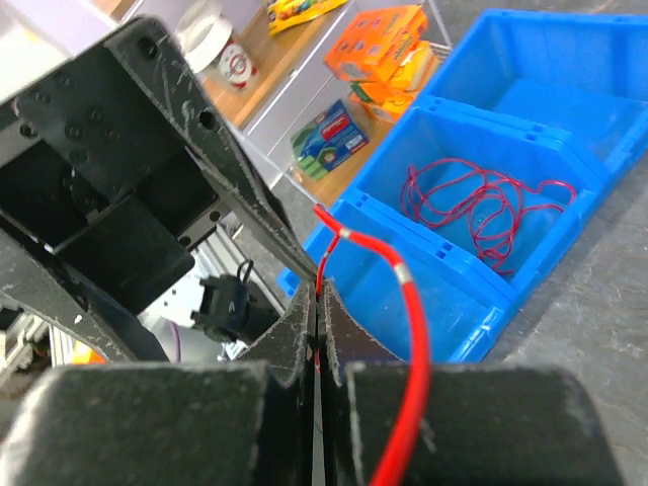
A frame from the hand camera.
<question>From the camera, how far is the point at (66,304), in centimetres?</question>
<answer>13.7 centimetres</answer>
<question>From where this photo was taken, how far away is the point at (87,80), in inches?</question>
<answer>5.8 inches</answer>
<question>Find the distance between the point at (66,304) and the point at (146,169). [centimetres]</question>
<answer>6.4 centimetres</answer>
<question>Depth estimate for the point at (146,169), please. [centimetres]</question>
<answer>17.0 centimetres</answer>
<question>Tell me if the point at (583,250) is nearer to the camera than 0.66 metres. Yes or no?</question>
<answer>yes</answer>
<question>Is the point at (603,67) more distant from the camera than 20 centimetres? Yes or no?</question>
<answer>yes</answer>
